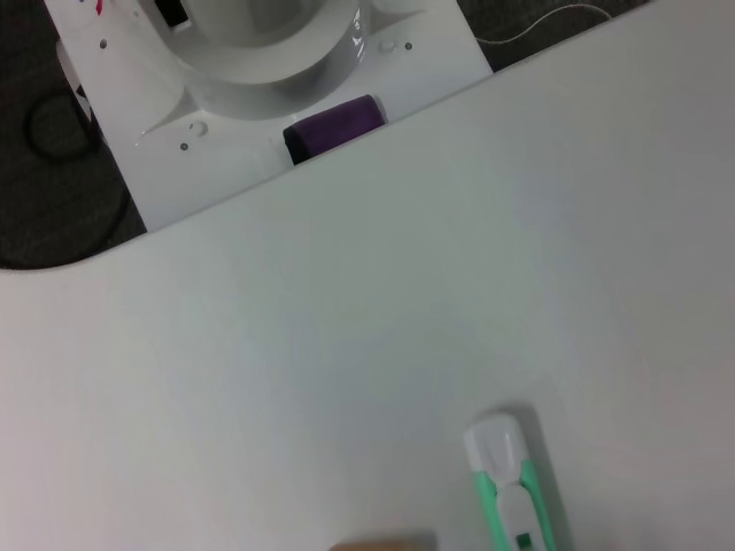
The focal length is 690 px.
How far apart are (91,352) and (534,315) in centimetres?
12.5

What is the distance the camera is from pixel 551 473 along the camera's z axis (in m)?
0.192

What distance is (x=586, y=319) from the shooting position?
19.8 centimetres

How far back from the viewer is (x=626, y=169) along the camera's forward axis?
204mm

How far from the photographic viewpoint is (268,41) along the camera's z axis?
0.642 m

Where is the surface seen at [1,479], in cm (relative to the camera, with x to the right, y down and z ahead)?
(-10.2, 5.5, 19.2)

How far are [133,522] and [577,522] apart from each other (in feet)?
0.394

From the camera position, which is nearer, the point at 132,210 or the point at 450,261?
the point at 450,261

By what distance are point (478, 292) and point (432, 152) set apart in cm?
4.3

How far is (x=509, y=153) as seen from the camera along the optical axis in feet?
0.671

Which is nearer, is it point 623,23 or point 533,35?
point 623,23

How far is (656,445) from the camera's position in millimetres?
193

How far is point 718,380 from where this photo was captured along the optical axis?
0.196 m

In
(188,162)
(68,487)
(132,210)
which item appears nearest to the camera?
(68,487)

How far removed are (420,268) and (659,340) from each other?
0.070m

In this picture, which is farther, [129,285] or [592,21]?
[592,21]

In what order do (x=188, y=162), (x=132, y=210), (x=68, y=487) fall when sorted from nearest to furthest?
(x=68, y=487) → (x=188, y=162) → (x=132, y=210)

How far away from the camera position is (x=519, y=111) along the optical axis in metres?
0.206

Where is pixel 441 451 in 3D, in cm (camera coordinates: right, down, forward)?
(1.8, 4.8, 19.3)

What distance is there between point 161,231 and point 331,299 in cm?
5.3

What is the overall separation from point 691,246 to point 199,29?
1.656 ft

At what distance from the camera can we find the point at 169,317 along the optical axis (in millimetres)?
198

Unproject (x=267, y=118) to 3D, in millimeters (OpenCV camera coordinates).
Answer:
(-116, -169, 744)
